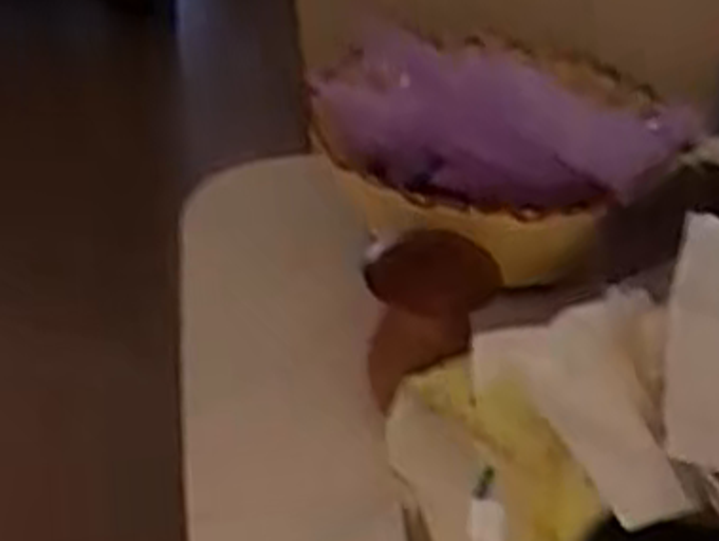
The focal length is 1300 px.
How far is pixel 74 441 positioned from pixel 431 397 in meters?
0.578

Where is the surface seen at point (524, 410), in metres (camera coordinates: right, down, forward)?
(0.066, 0.056, 0.516)

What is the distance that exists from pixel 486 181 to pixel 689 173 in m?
0.104

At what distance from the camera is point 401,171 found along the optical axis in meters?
0.660

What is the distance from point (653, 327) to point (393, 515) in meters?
0.138

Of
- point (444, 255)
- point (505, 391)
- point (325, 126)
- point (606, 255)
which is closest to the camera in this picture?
point (505, 391)

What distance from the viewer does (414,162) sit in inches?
25.85

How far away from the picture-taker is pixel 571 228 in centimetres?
63.0

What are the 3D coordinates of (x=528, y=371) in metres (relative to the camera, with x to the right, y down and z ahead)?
(0.069, 0.041, 0.528)

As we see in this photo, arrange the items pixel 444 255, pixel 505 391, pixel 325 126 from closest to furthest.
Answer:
1. pixel 505 391
2. pixel 444 255
3. pixel 325 126

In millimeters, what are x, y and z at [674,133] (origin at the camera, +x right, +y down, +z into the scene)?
(169, -74, 694)

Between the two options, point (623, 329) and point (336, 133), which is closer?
point (623, 329)

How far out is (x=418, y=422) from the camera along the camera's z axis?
0.555 metres

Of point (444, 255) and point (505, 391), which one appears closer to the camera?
point (505, 391)

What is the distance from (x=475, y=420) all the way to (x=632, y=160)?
0.720 feet

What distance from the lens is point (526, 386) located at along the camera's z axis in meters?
0.518

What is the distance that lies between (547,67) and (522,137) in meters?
0.069

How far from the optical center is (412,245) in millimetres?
590

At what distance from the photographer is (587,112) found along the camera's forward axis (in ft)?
2.277

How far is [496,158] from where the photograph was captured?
672mm

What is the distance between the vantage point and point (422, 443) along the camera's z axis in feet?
1.811

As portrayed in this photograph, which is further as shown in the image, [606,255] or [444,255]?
[606,255]

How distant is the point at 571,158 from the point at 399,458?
0.216 meters
